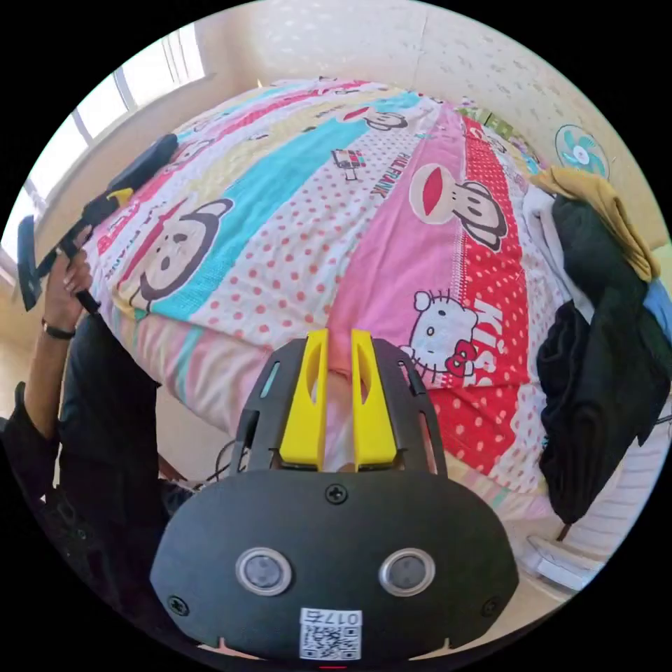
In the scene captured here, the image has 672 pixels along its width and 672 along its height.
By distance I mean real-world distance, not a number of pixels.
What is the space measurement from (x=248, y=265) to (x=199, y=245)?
0.084 meters

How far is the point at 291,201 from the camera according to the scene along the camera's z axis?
0.646 ft

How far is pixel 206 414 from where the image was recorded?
142 millimetres

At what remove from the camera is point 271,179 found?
0.682 feet

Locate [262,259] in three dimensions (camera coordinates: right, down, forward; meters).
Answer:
(-0.071, -0.080, 0.171)

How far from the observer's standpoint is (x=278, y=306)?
16.0cm

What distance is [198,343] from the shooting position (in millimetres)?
148

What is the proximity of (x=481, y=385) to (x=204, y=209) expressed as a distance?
0.374 meters

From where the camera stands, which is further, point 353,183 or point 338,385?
point 353,183

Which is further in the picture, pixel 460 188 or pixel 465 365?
pixel 460 188

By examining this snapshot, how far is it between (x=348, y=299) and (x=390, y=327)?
1.71 inches

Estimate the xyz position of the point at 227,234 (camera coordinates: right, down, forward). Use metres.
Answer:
(-0.123, -0.121, 0.181)

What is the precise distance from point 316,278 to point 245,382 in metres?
0.109

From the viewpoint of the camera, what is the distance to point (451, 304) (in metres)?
0.161

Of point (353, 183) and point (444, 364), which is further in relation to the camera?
point (353, 183)

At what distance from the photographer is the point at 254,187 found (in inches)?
7.97

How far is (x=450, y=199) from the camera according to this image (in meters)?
0.218

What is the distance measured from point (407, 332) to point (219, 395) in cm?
16.3

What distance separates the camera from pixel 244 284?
0.161 metres

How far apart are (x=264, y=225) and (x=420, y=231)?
0.576 feet

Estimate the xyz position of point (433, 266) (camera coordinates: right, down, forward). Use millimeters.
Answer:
(99, -77, 176)
